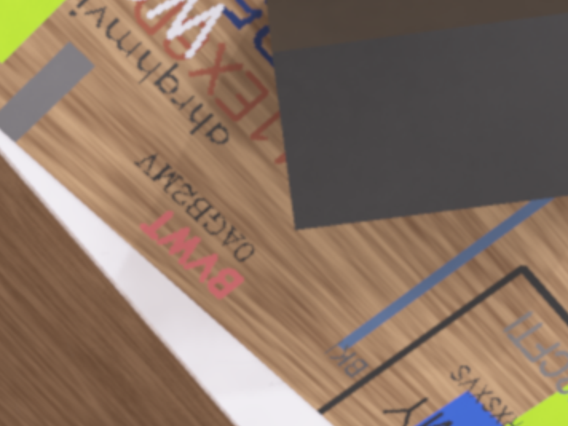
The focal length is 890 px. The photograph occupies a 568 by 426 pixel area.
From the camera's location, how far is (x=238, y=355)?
0.252 m

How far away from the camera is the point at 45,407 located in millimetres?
754

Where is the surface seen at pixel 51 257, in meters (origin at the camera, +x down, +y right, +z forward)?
(0.046, -0.239, 0.908)

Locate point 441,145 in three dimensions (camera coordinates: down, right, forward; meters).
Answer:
(-0.013, 0.031, 0.174)

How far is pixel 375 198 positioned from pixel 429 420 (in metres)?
0.111

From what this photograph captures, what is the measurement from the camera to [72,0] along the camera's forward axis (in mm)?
206

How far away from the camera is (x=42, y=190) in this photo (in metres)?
0.227

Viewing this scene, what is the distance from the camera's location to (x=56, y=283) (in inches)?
34.97

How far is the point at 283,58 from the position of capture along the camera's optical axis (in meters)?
0.165

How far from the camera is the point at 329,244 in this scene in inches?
9.32

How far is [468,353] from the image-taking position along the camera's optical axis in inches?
10.02

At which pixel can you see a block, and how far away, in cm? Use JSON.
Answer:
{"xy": [524, 80], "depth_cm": 16.9}
